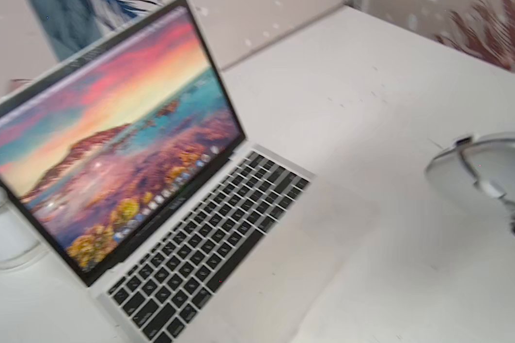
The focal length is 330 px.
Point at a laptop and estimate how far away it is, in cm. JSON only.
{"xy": [204, 238], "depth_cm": 41.8}
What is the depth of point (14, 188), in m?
0.32
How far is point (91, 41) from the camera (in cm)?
51.7
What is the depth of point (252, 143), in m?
0.51
